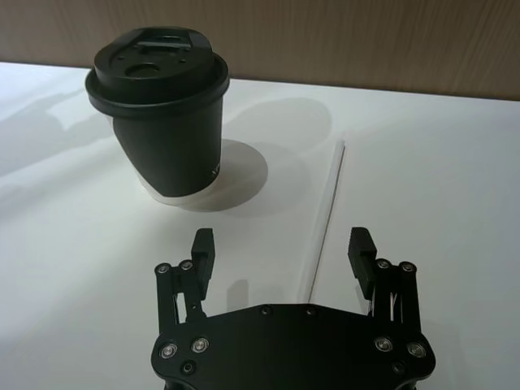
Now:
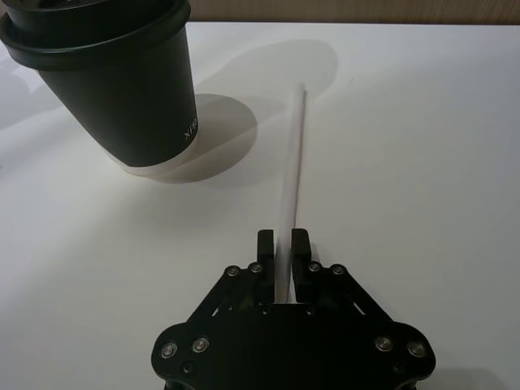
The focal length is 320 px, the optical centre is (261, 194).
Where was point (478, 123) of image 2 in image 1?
[445, 172]
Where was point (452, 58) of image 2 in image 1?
[422, 120]
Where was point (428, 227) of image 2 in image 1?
[409, 252]
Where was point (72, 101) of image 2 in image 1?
[132, 142]
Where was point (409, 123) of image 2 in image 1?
[391, 169]
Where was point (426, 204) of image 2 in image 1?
[407, 234]
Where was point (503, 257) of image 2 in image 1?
[467, 276]
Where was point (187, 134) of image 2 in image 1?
[214, 172]
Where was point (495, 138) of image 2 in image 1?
[458, 184]
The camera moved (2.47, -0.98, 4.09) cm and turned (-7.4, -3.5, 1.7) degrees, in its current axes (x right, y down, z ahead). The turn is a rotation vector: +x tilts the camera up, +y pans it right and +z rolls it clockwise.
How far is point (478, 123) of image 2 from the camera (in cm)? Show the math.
Same point in image 1: (445, 172)
Lens distortion: small
Corrected for the turn = (445, 172) rotated by (7.4, 3.5, -1.7) degrees = (474, 122)
Shift in x = 474 - 478 = -4 px, too small to triangulate
Estimated depth ≈ 22.4 cm
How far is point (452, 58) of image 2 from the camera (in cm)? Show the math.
Same point in image 1: (422, 120)
Lens distortion: small
Corrected for the turn = (422, 120) rotated by (7.4, 3.5, -1.7) degrees = (452, 66)
Shift in y = 66 - 58 = 8 px, too small to triangulate
Estimated depth ≈ 27.4 cm
